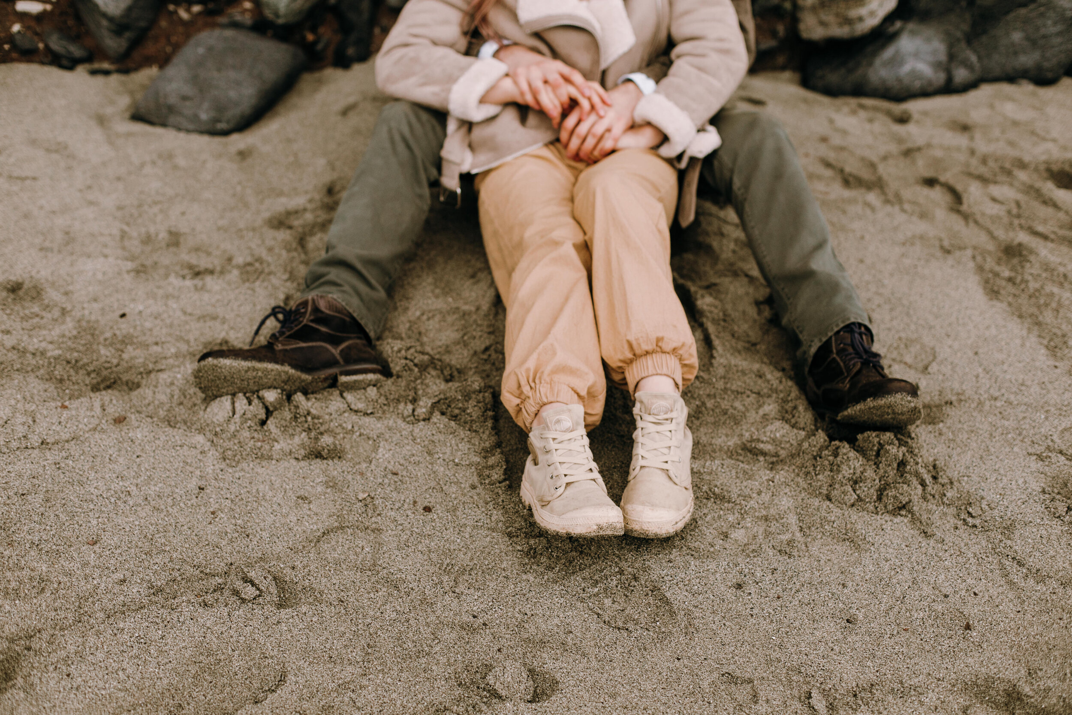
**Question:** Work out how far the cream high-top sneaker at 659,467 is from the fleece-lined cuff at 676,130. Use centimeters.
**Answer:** 55.5 cm.

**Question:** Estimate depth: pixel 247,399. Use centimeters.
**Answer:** 107.7 cm.

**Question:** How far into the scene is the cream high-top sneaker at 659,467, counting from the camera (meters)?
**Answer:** 0.935 m.

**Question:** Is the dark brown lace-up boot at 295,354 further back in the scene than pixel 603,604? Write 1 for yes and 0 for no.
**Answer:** 1

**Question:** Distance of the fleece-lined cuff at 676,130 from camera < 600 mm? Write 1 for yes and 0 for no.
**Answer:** 0

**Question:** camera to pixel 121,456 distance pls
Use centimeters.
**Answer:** 99.5 cm.

